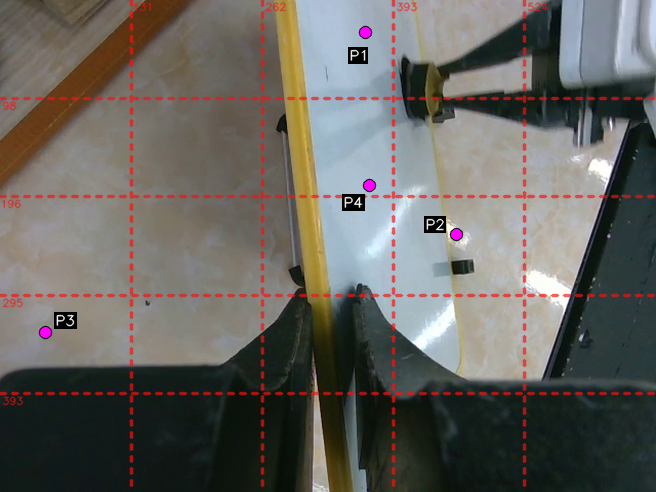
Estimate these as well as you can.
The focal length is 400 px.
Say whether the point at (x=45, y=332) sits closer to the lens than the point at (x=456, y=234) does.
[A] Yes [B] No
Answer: A
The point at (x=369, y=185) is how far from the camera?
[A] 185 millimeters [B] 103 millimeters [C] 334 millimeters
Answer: A
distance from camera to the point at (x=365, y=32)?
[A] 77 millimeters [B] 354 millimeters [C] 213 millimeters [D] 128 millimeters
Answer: C
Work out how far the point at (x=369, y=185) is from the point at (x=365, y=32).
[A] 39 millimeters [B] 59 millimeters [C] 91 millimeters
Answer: C
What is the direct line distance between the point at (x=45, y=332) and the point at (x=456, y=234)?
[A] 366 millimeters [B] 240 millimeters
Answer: A
